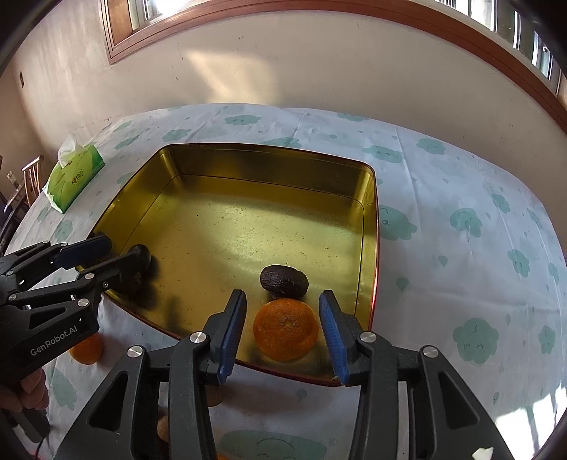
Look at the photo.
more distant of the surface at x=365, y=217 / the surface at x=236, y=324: The surface at x=365, y=217
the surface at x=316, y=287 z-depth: 0.166 metres
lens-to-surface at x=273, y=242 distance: 0.191 metres
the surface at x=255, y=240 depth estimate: 0.193 metres
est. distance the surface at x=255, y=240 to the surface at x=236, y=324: 0.107 metres
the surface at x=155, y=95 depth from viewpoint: 0.524 metres
